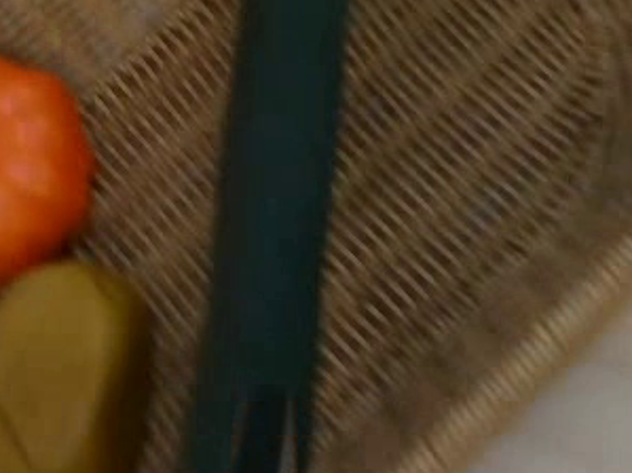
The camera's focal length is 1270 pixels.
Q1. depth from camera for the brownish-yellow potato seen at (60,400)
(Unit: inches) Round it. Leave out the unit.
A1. 15

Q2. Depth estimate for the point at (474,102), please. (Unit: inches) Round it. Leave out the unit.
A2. 18

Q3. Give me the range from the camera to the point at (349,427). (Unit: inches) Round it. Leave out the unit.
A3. 16

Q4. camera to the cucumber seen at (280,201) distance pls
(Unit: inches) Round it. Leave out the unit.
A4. 16

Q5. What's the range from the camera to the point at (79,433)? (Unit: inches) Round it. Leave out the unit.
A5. 15

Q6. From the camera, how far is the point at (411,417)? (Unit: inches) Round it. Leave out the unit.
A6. 16

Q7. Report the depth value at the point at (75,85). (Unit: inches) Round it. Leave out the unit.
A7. 20

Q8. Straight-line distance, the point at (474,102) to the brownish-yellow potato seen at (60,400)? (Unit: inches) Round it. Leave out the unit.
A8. 7

